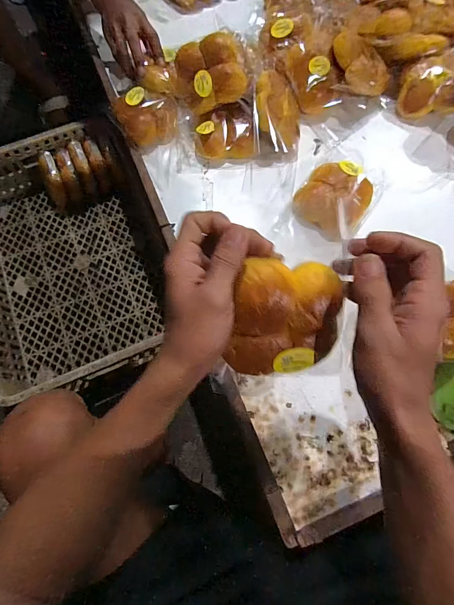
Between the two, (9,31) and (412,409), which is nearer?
(412,409)

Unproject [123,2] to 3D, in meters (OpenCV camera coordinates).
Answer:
(-0.179, -0.519, 0.551)

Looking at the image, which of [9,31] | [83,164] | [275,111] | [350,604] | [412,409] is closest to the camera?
[412,409]

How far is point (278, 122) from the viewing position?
537mm

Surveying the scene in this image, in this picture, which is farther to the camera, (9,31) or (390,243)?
(9,31)

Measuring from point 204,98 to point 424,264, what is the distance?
46.8 centimetres

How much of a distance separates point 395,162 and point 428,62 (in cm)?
19.6

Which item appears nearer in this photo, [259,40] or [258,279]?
[258,279]

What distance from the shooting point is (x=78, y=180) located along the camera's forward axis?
0.799 m

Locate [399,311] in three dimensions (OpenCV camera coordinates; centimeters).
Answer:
(12.0, 0.6, 24.1)

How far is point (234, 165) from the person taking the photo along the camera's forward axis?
582mm

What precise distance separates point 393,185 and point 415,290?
42.6 cm

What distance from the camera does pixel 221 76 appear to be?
52.9 cm

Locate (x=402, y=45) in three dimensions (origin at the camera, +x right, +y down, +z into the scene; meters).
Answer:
(0.305, -0.449, 0.586)

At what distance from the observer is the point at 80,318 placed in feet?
2.553

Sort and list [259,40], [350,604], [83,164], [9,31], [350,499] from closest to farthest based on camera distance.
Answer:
[350,604]
[350,499]
[259,40]
[83,164]
[9,31]

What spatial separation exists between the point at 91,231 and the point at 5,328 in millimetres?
305

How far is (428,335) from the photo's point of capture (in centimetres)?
23.5

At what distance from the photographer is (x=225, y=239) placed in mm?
241

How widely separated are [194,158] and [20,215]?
537 mm

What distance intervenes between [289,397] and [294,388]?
15mm

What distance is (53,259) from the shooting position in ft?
2.667

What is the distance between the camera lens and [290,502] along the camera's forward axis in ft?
1.453
